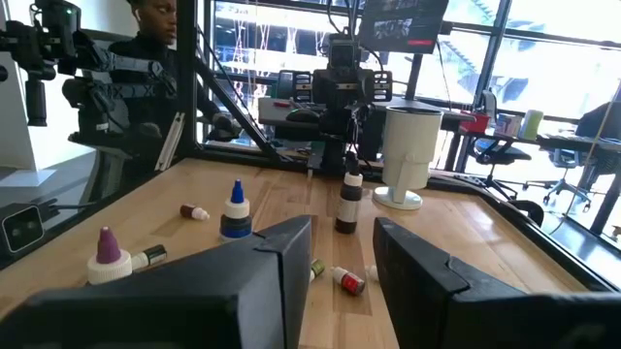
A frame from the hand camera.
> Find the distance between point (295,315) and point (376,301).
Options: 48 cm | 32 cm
32 cm
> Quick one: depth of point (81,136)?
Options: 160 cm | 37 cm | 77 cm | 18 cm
77 cm
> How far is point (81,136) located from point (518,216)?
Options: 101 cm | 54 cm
101 cm
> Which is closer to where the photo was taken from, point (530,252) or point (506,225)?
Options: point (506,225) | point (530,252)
point (530,252)
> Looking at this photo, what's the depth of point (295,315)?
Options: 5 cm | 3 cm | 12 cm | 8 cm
8 cm
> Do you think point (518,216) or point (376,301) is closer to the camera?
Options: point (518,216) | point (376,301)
point (376,301)
